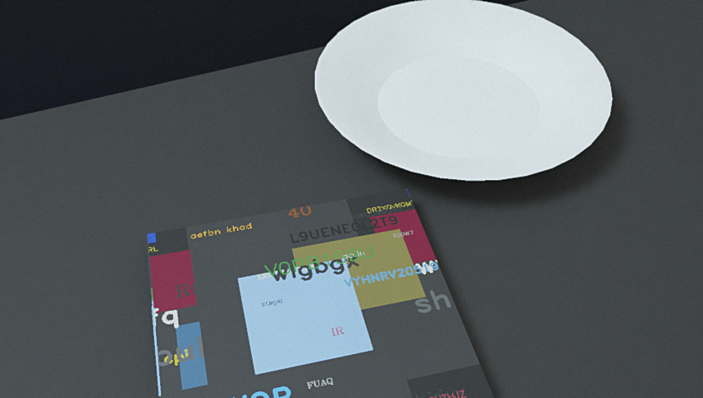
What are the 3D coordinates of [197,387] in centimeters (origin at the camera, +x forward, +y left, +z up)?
(33.2, 6.6, -8.1)

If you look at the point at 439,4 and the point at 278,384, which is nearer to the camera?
the point at 278,384

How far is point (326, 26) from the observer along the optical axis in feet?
2.359

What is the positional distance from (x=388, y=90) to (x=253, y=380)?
221 millimetres

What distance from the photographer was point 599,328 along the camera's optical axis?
0.367 meters

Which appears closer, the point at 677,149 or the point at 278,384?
the point at 278,384

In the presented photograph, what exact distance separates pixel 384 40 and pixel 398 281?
197 mm

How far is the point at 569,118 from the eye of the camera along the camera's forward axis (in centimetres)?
45.5

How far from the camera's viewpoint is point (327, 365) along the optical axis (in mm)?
340

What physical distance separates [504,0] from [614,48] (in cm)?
27.3

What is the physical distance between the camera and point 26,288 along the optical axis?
383mm

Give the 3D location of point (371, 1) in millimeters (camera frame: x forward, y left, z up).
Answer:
(719, -19, 183)

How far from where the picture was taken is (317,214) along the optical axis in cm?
40.3

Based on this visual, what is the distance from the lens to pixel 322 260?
15.00 inches

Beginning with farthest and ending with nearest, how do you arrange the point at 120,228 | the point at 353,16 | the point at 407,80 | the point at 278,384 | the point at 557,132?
the point at 353,16
the point at 407,80
the point at 557,132
the point at 120,228
the point at 278,384

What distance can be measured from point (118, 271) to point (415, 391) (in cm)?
16.3

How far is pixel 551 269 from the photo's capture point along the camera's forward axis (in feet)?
1.286

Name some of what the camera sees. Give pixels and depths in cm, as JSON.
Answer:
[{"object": "plate", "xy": [463, 89], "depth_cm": 48.8}]
